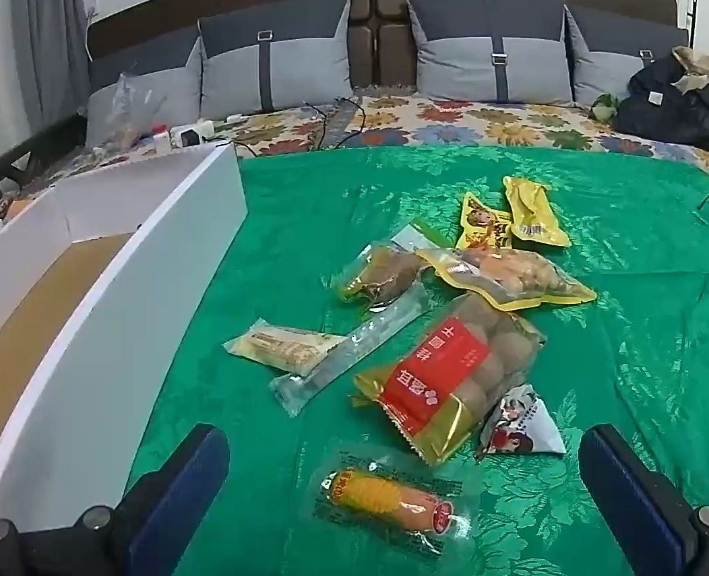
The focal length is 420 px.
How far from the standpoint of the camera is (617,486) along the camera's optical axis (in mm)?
75

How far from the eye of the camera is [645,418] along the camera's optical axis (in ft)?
0.728

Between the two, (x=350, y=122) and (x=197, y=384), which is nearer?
(x=197, y=384)

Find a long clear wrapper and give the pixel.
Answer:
[349,350]

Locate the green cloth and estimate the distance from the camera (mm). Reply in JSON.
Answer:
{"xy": [632, 316], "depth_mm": 301}

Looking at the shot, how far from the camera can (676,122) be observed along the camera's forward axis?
37.13 inches

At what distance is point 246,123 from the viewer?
121.9 centimetres

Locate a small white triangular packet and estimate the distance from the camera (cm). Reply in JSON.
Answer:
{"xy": [521, 421], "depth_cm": 20.8}

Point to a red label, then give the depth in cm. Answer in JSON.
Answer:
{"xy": [450, 377], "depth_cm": 21.9}

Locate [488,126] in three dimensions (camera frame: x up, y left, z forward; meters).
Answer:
(0.425, -0.338, 0.985)

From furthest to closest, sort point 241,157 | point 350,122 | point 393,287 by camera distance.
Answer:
point 350,122, point 241,157, point 393,287

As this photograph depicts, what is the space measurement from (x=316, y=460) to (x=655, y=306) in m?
0.318

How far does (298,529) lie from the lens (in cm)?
20.2

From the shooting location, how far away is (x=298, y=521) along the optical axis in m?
0.206

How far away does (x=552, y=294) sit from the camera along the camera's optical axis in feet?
0.998

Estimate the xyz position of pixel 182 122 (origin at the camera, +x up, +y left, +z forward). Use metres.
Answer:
(0.585, 0.620, 1.304)

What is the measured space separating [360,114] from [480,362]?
1.082 metres

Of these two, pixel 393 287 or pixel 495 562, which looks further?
pixel 393 287

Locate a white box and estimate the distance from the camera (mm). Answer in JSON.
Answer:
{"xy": [79, 330], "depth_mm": 209}

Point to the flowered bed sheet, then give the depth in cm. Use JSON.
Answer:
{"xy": [464, 121], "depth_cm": 103.9}

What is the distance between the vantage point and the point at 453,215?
0.465 m

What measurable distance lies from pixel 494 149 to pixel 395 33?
942mm

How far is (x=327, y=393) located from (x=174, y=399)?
0.121 m
